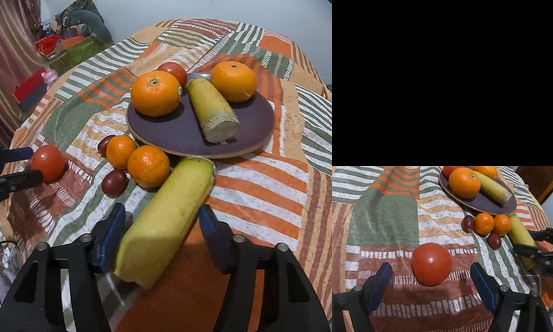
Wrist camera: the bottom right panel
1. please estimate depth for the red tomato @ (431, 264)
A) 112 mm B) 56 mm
A) 112 mm
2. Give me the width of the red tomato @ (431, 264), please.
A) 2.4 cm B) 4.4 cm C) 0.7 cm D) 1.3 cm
B) 4.4 cm
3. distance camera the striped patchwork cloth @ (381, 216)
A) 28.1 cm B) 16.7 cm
B) 16.7 cm
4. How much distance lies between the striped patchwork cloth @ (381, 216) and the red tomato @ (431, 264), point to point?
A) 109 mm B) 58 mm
A) 109 mm
